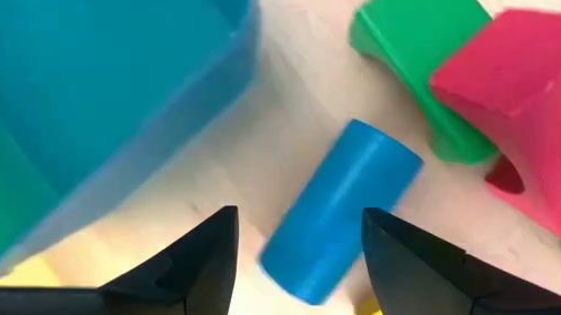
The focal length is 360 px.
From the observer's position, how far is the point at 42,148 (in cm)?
15.2

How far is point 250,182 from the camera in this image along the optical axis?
0.476ft

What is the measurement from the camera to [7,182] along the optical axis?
0.136 metres

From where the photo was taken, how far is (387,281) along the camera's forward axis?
0.089 metres

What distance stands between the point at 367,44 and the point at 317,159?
0.046 meters

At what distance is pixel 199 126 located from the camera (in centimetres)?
13.8

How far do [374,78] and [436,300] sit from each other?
0.301 ft

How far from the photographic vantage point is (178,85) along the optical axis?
146 millimetres

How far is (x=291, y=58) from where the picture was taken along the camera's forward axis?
143mm

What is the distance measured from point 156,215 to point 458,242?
0.120 meters

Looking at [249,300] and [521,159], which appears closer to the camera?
[521,159]

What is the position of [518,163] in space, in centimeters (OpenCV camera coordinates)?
(6.2, 0.2, 9.7)

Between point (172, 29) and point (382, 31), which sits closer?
point (382, 31)

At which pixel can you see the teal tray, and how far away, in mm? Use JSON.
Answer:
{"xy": [43, 81], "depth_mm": 152}

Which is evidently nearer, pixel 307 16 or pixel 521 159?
pixel 521 159

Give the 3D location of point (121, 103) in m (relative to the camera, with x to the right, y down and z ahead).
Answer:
(-0.067, -0.023, 0.148)

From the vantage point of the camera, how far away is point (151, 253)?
0.149 meters

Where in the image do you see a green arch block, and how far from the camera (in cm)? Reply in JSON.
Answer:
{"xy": [421, 59], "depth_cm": 10.9}

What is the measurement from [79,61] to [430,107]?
140 mm
